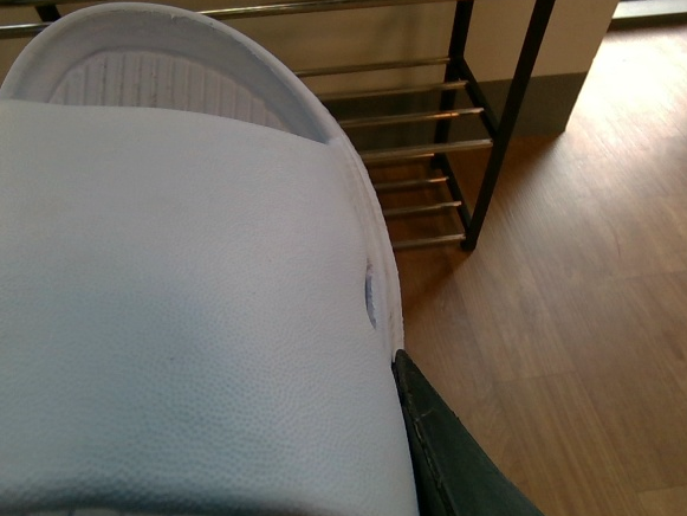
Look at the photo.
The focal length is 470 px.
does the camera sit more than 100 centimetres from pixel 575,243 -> No
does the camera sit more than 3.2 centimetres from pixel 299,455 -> Yes
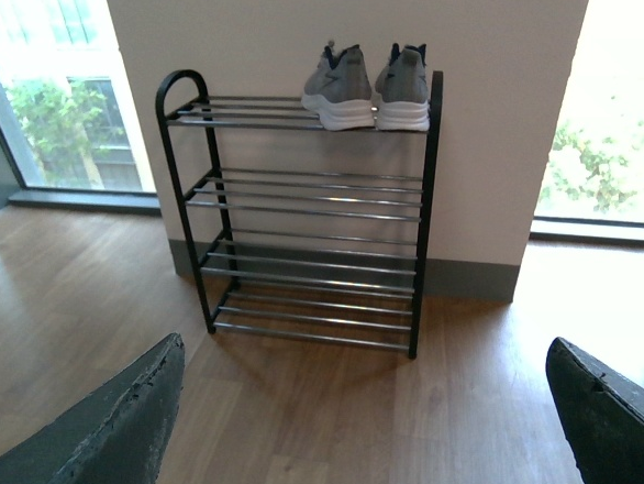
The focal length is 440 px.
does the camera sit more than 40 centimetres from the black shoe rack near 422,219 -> Yes
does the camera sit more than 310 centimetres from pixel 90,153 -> No
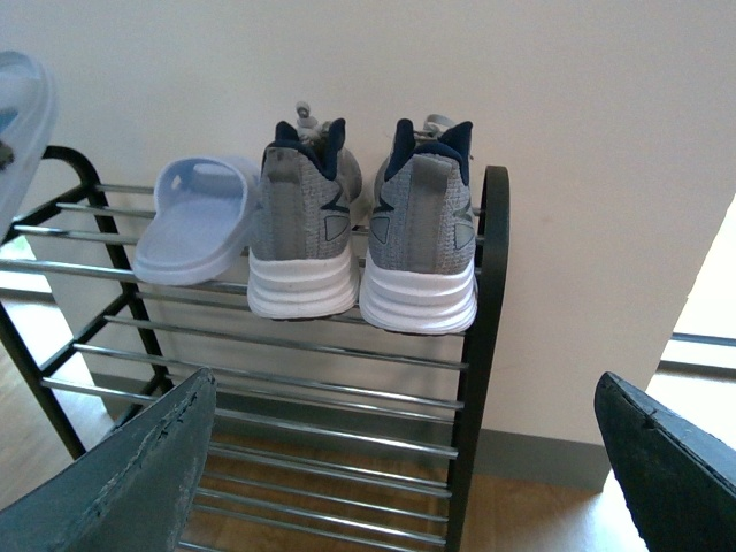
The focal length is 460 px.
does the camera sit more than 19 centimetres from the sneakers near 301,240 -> Yes
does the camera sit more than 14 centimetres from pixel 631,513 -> No
